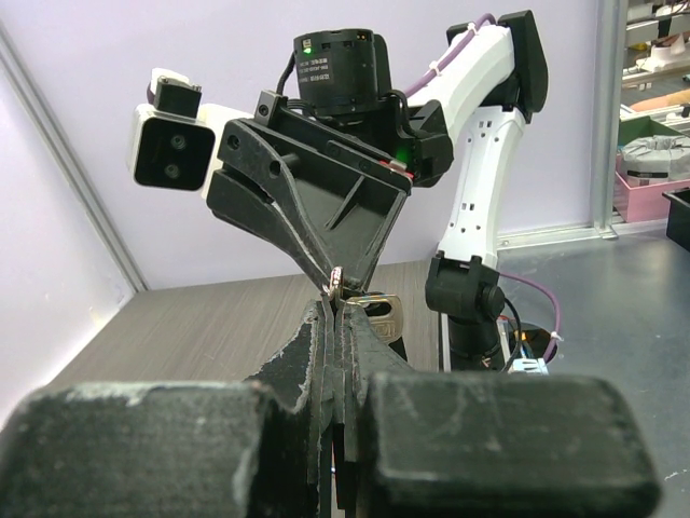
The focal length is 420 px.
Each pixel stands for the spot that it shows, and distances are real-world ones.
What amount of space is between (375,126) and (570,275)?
51.2 centimetres

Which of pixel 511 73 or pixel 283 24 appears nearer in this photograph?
pixel 511 73

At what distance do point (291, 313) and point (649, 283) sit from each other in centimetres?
57.7

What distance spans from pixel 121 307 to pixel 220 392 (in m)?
1.08

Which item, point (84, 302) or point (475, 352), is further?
point (84, 302)

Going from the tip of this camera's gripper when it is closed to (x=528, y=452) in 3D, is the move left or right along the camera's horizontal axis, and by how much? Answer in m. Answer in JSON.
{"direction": "right", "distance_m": 0.017}

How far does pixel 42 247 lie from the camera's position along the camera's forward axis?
0.82 metres

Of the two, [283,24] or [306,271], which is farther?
[283,24]

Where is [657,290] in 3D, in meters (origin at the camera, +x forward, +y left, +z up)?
(0.599, -0.445, -0.042)

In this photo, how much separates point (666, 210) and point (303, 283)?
669 mm

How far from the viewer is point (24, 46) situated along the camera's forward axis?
0.77 meters

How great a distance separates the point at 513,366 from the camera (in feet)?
1.78

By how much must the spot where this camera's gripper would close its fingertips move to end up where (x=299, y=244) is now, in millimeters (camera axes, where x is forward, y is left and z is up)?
(30, 16, 25)

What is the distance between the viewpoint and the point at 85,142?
2.795ft

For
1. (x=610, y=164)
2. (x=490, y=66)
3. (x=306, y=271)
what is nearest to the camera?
(x=306, y=271)

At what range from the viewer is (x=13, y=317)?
754 millimetres

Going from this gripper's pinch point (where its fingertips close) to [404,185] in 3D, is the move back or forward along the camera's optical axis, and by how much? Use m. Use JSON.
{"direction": "forward", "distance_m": 0.065}

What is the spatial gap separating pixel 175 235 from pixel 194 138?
752 mm

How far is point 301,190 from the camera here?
20.3 centimetres

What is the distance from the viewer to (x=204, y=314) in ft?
2.82

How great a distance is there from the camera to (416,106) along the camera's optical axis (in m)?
0.35

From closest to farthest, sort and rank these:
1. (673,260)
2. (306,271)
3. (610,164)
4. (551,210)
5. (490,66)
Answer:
1. (306,271)
2. (490,66)
3. (673,260)
4. (610,164)
5. (551,210)

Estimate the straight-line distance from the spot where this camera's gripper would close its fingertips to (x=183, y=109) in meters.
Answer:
0.16

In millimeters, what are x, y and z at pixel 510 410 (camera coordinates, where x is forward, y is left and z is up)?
(33, -13, -12)

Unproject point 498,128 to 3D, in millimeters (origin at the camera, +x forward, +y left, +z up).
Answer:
(492, -178, 155)

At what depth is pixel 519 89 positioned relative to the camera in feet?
1.59

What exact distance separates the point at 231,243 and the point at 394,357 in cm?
86.6
